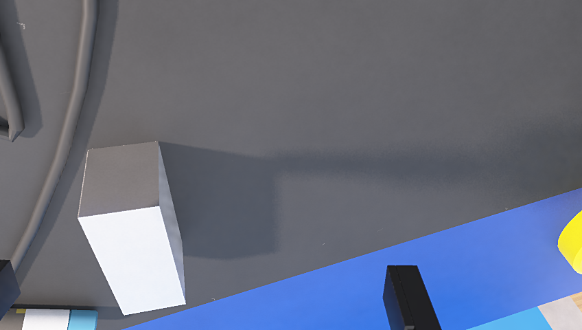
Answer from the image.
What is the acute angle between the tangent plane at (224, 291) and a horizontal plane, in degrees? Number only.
0
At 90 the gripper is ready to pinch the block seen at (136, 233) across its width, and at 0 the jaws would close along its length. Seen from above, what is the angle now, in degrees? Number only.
90
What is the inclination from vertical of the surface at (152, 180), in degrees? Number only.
0
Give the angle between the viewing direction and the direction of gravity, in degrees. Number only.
46
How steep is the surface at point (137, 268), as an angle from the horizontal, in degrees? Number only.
0
